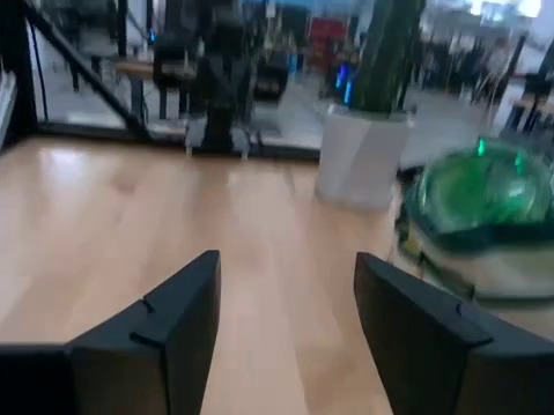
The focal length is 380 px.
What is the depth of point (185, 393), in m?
0.072
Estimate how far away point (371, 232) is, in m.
0.522
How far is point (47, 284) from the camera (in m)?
0.337
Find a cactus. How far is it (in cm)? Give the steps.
Pixel: (392, 34)
Edges: (364, 47), (411, 60)
Size in pixels = √((411 - 364)² + (60 - 47)²) = 49 px
Physical size ≈ 6.9 cm
Depth = focal length · physical size / size in pixels = 380 · 6.9 / 49 = 53.5 cm
